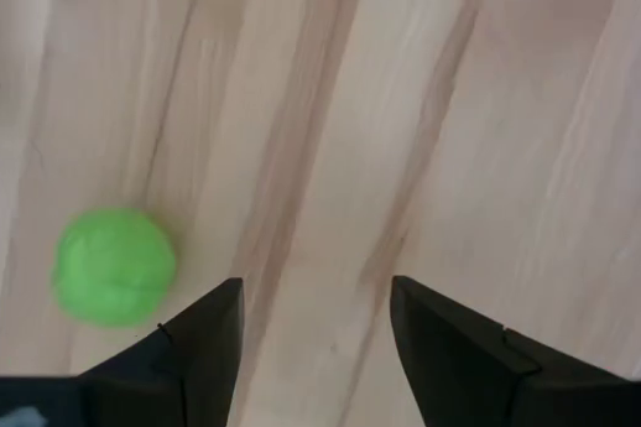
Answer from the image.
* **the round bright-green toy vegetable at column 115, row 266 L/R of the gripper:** left
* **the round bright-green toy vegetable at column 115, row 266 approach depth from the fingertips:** 4.3 cm
